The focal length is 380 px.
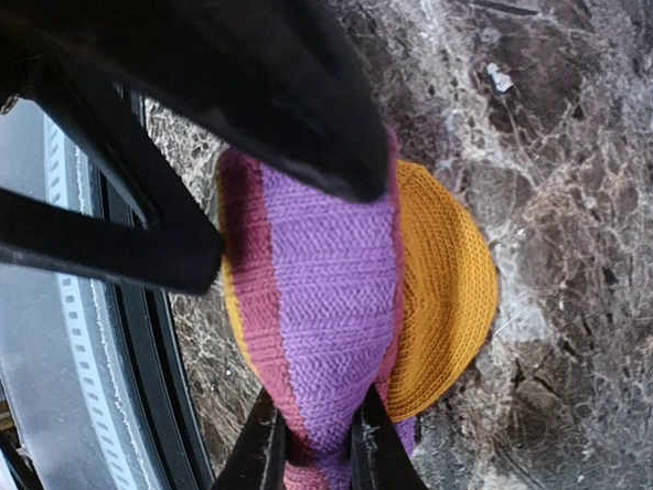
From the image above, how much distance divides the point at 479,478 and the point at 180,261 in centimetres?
10.1

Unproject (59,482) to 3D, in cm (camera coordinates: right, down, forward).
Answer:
(-32.3, 28.9, 31.5)

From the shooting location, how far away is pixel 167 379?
15.8 centimetres

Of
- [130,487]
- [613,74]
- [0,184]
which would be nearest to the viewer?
[613,74]

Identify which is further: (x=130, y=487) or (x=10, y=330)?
(x=10, y=330)

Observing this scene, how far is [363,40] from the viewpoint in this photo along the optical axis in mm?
97

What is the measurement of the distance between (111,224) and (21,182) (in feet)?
0.973

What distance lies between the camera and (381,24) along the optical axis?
9.4 cm

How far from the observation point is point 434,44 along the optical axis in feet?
0.289

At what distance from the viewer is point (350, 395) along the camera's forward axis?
67 mm

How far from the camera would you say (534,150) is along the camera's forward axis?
0.079 metres

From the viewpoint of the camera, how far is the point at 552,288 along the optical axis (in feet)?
0.263

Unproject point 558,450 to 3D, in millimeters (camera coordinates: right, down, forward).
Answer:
(64, 56, 80)

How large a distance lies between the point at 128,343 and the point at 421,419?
14.9 centimetres

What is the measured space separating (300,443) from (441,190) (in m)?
0.064

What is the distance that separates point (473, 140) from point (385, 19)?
0.043 m

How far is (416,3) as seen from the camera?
88 mm

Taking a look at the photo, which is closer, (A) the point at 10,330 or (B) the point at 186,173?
(B) the point at 186,173

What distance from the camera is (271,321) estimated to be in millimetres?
69

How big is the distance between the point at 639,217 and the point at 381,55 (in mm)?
79

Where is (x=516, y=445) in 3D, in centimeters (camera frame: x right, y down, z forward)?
(5.3, 5.5, 8.6)

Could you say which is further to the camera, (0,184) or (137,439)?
(0,184)

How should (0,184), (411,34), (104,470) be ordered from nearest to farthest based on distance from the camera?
1. (411,34)
2. (104,470)
3. (0,184)
